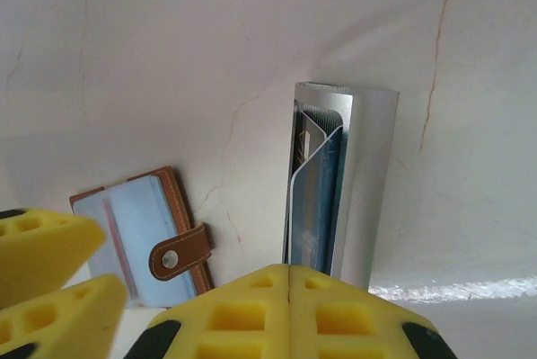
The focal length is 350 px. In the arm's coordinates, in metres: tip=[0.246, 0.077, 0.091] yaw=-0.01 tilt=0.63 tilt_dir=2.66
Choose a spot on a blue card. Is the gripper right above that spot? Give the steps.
Blue card: pixel (313, 210)
Spot straight below the gripper: (371, 215)
Error right in the picture: about -0.014 m
Error up in the picture: about 0.007 m
Picture right, in the arm's axes = (cos(yaw), sin(yaw)) = (cos(-0.01), sin(-0.01)) = (1.000, -0.010)
Picture up, in the arm's axes = (-sin(yaw), cos(yaw)) = (0.010, 1.000)
Move = error right * picture right + error up * picture up = -0.014 * (1.000, -0.010) + 0.007 * (0.010, 1.000) = (-0.014, 0.007) m
New position = tip + move = (0.246, 0.077) + (-0.014, 0.007) = (0.232, 0.084) m
Distance to move = sqrt((-0.014)^2 + 0.007^2) = 0.016 m
Lined up (within 0.02 m)? 0.016 < 0.02, so yes
